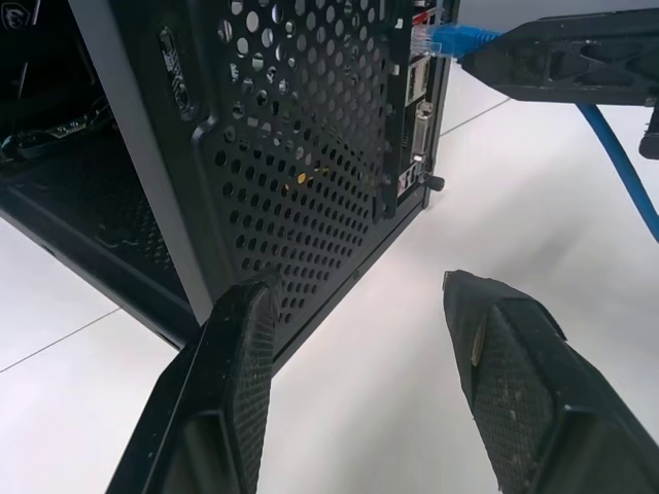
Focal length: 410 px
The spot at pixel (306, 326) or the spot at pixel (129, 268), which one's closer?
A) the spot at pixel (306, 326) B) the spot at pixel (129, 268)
A)
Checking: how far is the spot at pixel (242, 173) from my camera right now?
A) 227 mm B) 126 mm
B)
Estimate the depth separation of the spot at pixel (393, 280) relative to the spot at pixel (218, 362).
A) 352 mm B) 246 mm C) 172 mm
C)
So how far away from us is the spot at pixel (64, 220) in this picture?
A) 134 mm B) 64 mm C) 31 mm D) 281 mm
D)
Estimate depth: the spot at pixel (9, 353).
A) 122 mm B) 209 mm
B)
